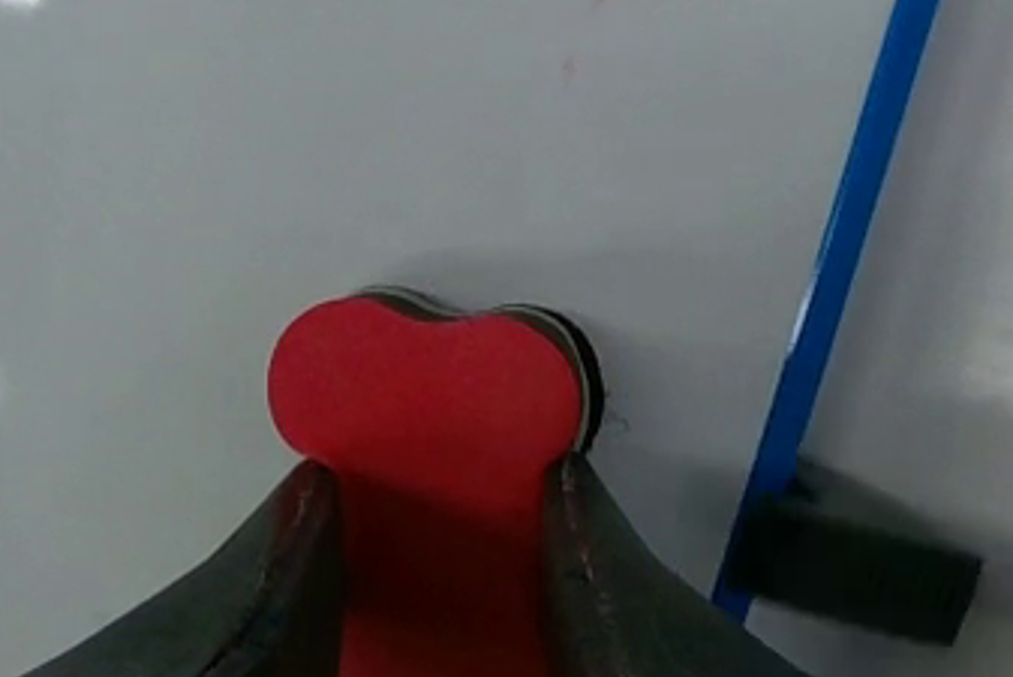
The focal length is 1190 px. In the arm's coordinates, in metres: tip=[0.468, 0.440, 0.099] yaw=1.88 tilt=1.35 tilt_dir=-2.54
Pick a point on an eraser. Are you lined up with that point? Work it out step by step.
Eraser: pixel (425, 407)
Spot straight below the gripper: (448, 484)
Error right in the image ≈ 0.015 m
Error up in the image ≈ 0.005 m
Image right, in the arm's axes = (cos(yaw), sin(yaw)) = (cos(1.88), sin(1.88)) = (-0.304, 0.953)
Image up, in the arm's axes = (-sin(yaw), cos(yaw)) = (-0.953, -0.304)
Move = error right * image right + error up * image up = 0.015 * (-0.304, 0.953) + 0.005 * (-0.953, -0.304) = (-0.009, 0.013) m
Goal = tip + move = (0.468, 0.440) + (-0.009, 0.013) = (0.459, 0.453) m
Distance to move = sqrt((-0.009)^2 + 0.013^2) = 0.016 m
Lined up (within 0.02 m)? 0.016 < 0.02, so yes
